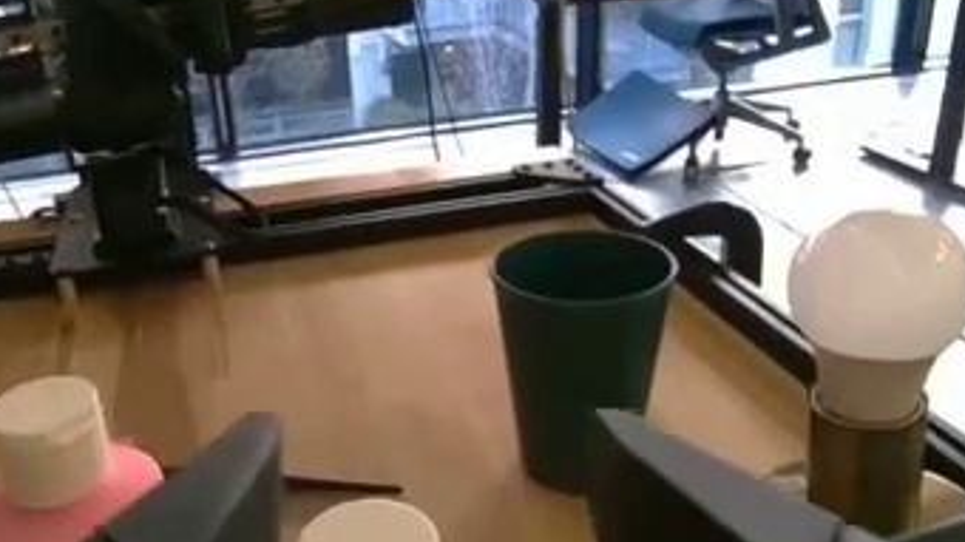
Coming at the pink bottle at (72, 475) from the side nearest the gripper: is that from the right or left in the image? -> right
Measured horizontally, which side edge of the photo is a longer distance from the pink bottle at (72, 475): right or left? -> right
